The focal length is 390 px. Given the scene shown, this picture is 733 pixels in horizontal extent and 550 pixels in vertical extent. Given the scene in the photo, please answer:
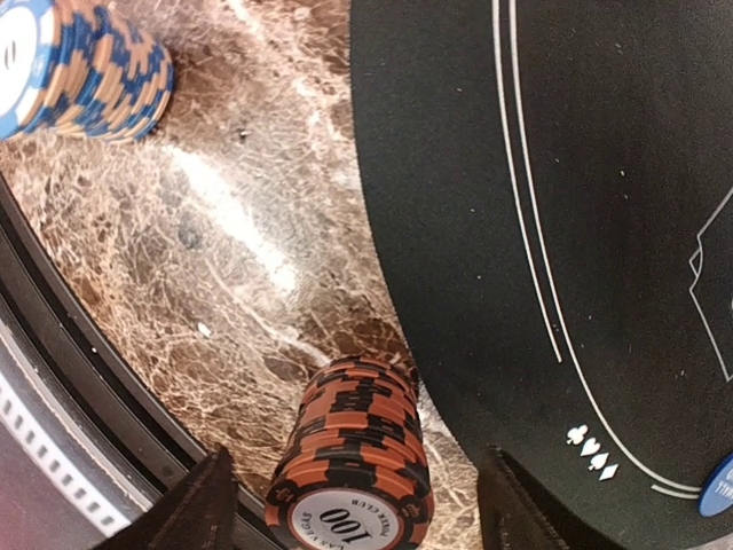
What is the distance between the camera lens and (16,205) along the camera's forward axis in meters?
0.128

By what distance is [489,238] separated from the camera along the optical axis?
11.3 cm

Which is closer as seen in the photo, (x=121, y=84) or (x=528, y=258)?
(x=121, y=84)

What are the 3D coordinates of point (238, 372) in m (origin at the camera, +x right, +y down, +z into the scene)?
(-0.042, 0.035, 0.133)

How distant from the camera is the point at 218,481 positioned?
0.256ft

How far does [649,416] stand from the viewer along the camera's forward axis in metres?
0.122

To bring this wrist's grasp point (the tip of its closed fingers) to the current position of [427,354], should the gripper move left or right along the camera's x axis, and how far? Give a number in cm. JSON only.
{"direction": "right", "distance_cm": 2.3}

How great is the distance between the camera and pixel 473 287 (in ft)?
0.384

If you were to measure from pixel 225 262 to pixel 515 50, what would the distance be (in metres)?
0.115

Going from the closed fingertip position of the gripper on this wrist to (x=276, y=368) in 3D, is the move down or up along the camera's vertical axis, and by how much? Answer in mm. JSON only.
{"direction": "up", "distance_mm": 20}

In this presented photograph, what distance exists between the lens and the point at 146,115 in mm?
105

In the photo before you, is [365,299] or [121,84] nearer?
[121,84]

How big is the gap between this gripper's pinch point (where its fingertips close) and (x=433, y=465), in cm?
5.5

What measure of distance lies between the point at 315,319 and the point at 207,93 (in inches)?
3.23

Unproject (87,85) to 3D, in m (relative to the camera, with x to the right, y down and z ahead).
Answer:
(-0.067, -0.047, 0.074)

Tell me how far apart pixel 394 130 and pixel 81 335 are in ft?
0.487

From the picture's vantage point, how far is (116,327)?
0.135 metres

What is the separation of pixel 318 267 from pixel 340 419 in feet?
0.160

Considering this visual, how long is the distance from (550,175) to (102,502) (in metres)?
0.258

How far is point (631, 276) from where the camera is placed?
0.111 m

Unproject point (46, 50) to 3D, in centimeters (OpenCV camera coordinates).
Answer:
(-6.8, -4.9, 5.7)

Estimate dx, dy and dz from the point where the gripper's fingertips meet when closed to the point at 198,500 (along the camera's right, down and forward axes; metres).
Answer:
(-0.033, -0.006, -0.026)

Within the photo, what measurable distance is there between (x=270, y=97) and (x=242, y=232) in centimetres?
4.3

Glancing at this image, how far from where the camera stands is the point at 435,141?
0.108m
